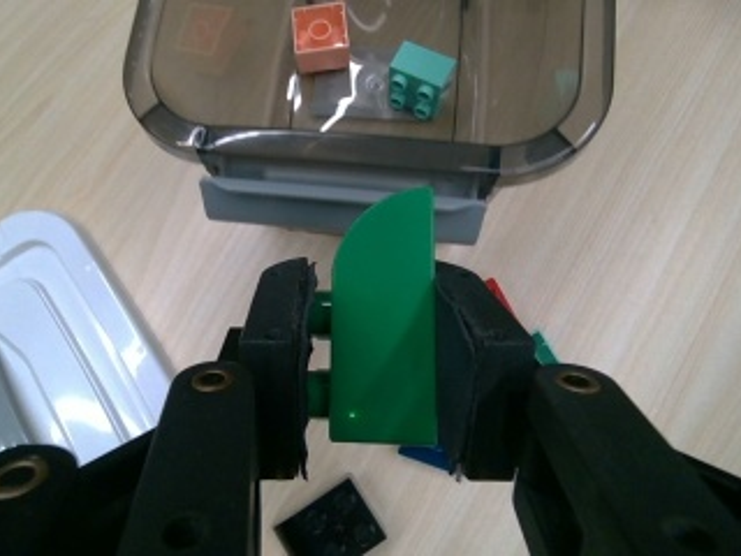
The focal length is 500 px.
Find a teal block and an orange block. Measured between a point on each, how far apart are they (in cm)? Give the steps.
Teal block: at (420, 75), depth ~ 27.0 cm
Orange block: at (320, 35), depth ~ 30.2 cm
Difference in the image plane ~ 6.5 cm
Depth difference = 30.2 - 27.0 = 3.2 cm
Distance = sqrt(difference in the image plane**2 + depth difference**2) = sqrt(6.5**2 + 3.2**2) = 7.2 cm
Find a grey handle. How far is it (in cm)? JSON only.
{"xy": [343, 209], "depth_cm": 16.2}
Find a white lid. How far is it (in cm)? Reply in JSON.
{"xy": [52, 348], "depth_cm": 28.0}
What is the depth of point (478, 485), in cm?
24.9
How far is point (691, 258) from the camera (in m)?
0.269
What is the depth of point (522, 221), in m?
0.283
